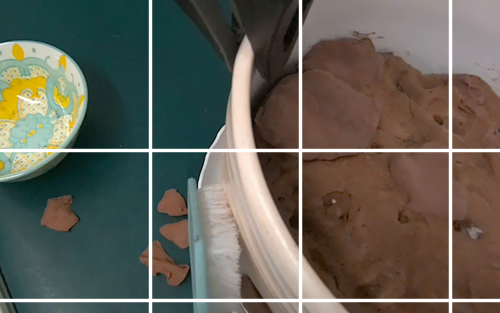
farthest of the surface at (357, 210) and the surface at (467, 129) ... The surface at (467, 129)
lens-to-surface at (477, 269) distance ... 19.6 centimeters
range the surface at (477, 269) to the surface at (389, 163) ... 6.2 centimeters
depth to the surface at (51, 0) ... 37.3 centimeters
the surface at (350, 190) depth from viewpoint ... 20.1 centimeters
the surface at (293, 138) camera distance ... 19.9 centimeters
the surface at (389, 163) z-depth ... 21.1 centimeters
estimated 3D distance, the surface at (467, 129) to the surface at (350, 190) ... 8.5 centimeters
